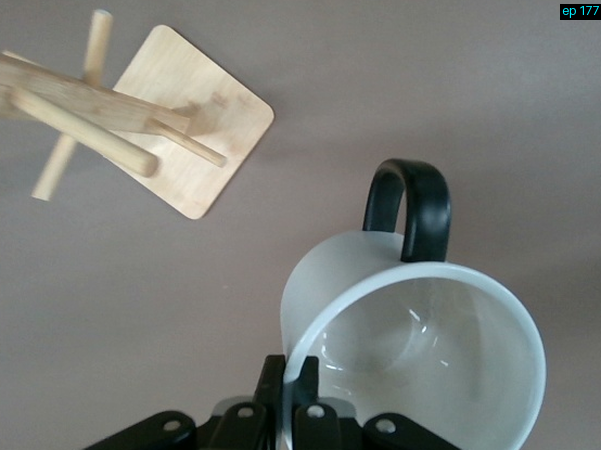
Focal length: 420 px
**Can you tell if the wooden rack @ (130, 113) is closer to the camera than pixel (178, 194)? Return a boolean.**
True

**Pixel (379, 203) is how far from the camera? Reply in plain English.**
The camera is 18.8 centimetres from pixel (379, 203).

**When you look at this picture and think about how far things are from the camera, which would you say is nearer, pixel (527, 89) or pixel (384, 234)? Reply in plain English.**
Pixel (384, 234) is in front.

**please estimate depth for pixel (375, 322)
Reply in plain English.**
Roughly 21.4 centimetres.

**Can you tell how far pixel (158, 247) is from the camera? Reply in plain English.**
I'd estimate 51.8 centimetres.

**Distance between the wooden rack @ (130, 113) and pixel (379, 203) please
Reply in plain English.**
Best guess: 22.5 centimetres.

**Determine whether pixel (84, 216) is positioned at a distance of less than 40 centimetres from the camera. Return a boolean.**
False

